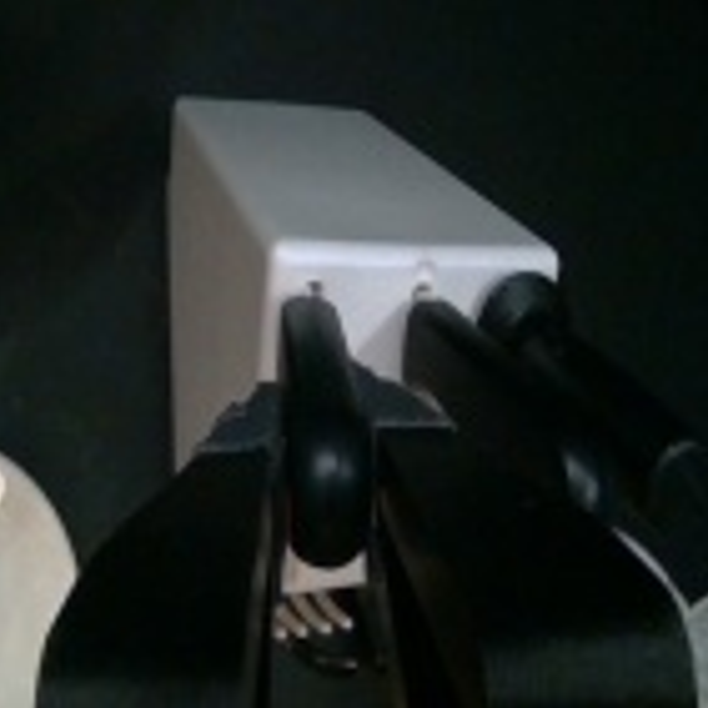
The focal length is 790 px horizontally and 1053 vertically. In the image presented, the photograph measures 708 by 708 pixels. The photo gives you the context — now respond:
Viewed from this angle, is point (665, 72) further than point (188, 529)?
Yes

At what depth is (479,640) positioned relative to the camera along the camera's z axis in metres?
0.08

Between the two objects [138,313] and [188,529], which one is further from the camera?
[138,313]

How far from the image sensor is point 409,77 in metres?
0.35

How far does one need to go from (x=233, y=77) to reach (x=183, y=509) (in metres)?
0.25

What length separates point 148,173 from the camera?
0.30m

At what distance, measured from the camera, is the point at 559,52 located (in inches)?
15.04

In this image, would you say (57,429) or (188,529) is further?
(57,429)

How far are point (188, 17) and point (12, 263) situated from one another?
104 millimetres

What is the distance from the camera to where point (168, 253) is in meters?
0.30

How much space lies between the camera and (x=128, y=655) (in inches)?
2.90

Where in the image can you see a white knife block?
(338, 258)

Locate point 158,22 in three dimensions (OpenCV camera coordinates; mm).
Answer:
(-80, -101, 312)

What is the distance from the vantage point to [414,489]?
0.10 meters

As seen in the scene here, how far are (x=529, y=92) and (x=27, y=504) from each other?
25.8 cm

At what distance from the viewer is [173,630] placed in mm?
77

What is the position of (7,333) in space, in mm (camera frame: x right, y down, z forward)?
(-128, -5, 280)

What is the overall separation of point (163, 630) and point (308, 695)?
244mm
